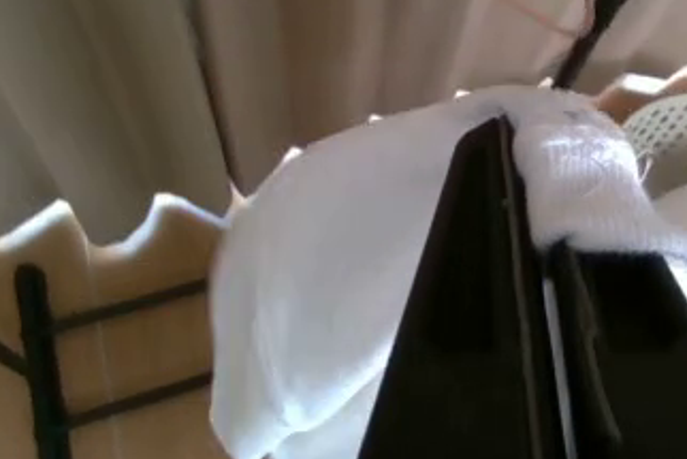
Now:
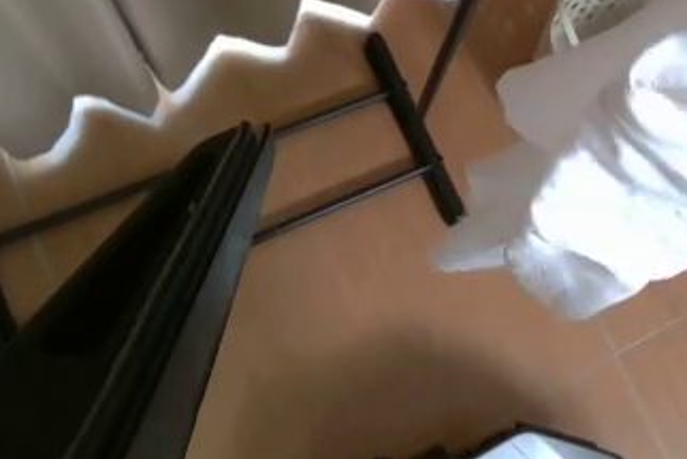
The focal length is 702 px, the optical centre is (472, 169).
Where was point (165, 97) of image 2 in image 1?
[238, 201]
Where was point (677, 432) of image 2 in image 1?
out of view
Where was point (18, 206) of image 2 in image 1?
[88, 291]
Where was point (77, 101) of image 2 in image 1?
[158, 197]
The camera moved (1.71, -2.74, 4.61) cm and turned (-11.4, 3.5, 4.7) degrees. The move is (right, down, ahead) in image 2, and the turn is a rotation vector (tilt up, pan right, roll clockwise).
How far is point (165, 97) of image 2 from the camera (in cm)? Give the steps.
Match in image 1: (238, 201)
Lens distortion: small
With the camera's turn undone = (238, 201) rotated by (11.4, -3.5, -4.7) degrees = (185, 81)
Parallax in x = 185 - 165 = 20 px
Pixels from centre = 185 - 472 = -287 px
Depth = (focal length * move right - pixels from centre * move ahead) / parallax = (702 * 1.71 - (-287) * 4.61) / 20 = (1200.42 - (-1323.07)) / 20 = 2523.49 / 20 = 126.2 cm
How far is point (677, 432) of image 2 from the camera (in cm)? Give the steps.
Match in image 1: out of view, so can't triangulate
Depth by eye ≈ 129.0 cm
